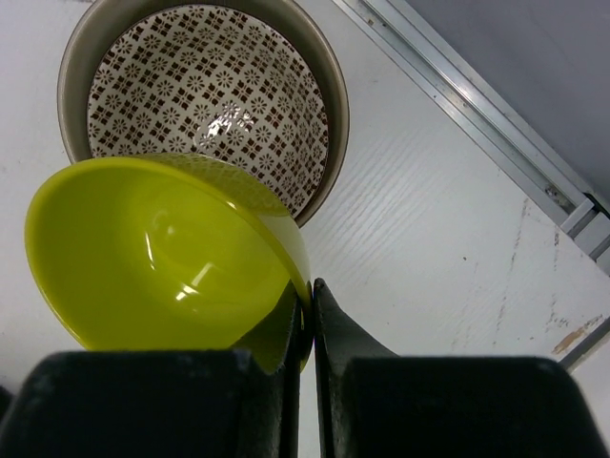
Now determine: the brown-patterned bowl at pixel 210,86 or the surface at 483,268, which is farther from the camera? -> the surface at 483,268
quick q: the metal rail at pixel 476,114 under 0.4 metres from the cam? Return a boolean. -> true
What is the distance between the brown-patterned bowl at pixel 210,86 and the surface at 483,268, measured point to point? -> 0.228 metres
